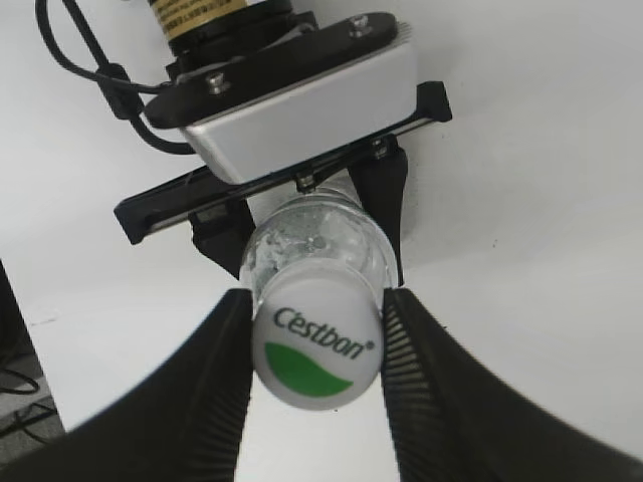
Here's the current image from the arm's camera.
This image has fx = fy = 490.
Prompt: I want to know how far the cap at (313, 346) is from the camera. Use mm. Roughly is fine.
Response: ~107 millimeters

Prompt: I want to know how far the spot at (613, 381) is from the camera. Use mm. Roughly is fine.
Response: ~290 millimeters

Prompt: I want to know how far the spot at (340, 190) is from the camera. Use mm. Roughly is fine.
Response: ~273 millimeters

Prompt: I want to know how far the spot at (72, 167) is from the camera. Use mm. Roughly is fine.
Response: ~292 millimeters

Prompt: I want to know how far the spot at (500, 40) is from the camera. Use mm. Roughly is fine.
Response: ~271 millimeters

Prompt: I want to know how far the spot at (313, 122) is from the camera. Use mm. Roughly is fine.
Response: ~141 millimeters

